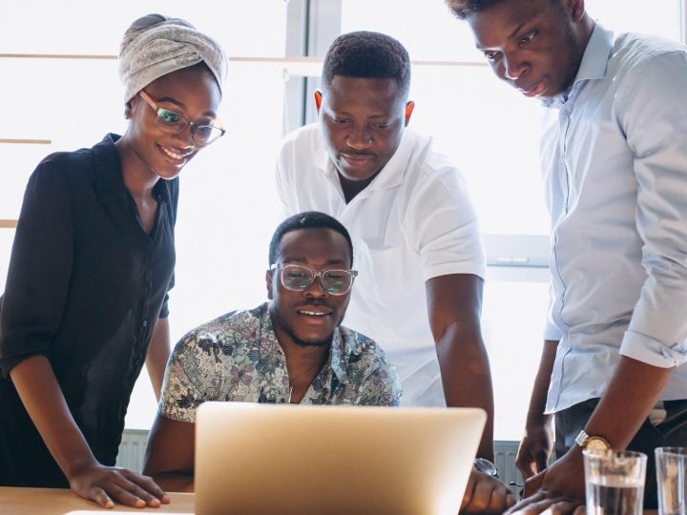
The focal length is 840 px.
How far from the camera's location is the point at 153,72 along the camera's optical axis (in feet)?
5.80

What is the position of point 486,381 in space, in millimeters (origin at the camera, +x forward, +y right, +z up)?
(1742, 295, -256)

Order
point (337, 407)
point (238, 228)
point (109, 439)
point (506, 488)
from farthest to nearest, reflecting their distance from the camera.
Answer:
1. point (238, 228)
2. point (109, 439)
3. point (506, 488)
4. point (337, 407)

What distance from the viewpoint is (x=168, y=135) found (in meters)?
1.75

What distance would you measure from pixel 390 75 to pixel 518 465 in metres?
0.89

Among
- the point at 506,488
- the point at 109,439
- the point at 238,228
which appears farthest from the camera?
the point at 238,228

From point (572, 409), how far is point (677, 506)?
2.03ft

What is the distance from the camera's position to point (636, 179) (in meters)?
1.46

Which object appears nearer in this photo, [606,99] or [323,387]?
[606,99]

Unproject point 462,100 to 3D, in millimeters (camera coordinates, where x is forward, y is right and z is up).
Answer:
(3116, 440, 581)

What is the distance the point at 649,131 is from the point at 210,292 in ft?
6.43

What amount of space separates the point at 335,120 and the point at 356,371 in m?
0.56

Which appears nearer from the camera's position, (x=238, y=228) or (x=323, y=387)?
(x=323, y=387)

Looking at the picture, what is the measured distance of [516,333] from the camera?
122 inches

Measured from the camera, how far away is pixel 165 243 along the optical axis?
191 centimetres

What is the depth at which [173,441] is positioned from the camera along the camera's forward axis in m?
1.66

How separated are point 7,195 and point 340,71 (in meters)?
1.49

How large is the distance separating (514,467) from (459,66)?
138 centimetres

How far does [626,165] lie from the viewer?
4.85ft

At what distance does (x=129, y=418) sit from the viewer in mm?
3048

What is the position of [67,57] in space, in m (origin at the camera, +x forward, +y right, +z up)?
(2.71, -0.88, 0.64)

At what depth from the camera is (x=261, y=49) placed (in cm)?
319

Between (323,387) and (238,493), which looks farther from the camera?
(323,387)
